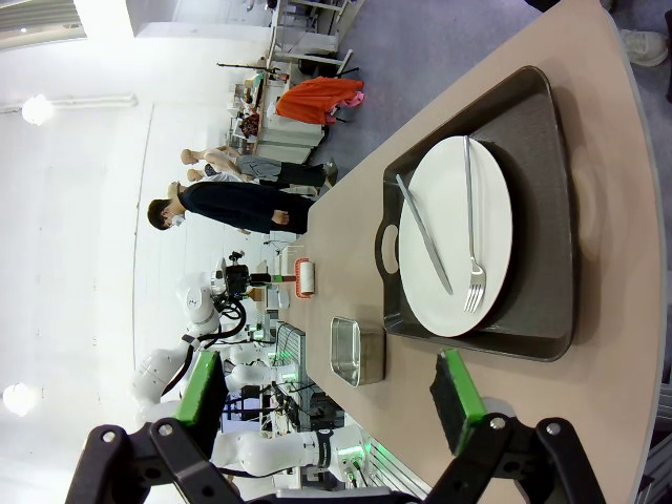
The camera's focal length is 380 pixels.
- distance from camera to the spot at pixel (403,263) (cm): 59.9
- Distance (the spot at pixel (507,139), the spot at pixel (284,362)) (cm): 253.4
- depth at the spot at pixel (429,233) (cm): 53.9
- excess range of the spot at pixel (117,80) relative to the spot at pixel (507,139) (cm): 336.2
- the spot at pixel (284,362) depth from viewpoint (cm): 269.3
- which nearer the spot at pixel (105,99) or the spot at pixel (480,251): spot at pixel (480,251)
- straight-line distance the spot at pixel (429,233) to the spot at pixel (480,251) (cm): 12.2
- distance the spot at pixel (403,263) to the spot at pixel (117,80) (cm): 476.1
